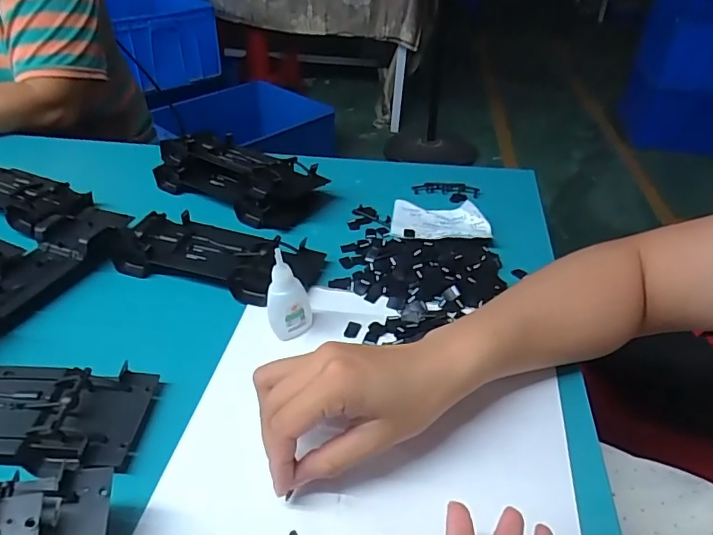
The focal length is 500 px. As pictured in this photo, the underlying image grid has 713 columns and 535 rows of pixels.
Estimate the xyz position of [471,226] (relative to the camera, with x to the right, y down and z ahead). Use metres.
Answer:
(0.120, -0.043, 0.524)

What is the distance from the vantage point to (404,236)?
1.645 ft

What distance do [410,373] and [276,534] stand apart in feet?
0.397

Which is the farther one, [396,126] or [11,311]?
[396,126]

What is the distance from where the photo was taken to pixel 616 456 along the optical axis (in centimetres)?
42.7

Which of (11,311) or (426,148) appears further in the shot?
(426,148)

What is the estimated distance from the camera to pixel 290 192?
0.514 metres

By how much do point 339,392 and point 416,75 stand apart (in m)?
2.446

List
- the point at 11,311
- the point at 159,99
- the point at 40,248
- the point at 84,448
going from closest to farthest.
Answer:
the point at 84,448 → the point at 11,311 → the point at 40,248 → the point at 159,99

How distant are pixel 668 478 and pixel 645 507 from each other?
0.053 meters

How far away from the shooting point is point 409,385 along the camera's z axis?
0.286 m

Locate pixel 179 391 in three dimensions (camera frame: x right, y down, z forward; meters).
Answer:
(-0.135, 0.095, 0.382)

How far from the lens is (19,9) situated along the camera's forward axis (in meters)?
0.685

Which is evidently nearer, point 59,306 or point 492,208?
point 59,306

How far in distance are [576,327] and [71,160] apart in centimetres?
69.6

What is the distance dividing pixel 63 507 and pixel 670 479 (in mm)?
448

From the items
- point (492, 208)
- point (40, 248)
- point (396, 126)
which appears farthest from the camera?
point (396, 126)

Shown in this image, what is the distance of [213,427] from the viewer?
340 mm

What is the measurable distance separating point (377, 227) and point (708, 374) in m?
0.465

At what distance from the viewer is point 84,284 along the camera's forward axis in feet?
1.526

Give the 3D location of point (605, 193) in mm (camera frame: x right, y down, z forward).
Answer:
(1062, -318, 2136)

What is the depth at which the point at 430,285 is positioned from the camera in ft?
1.472

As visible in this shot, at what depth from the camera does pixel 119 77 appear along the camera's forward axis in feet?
3.162
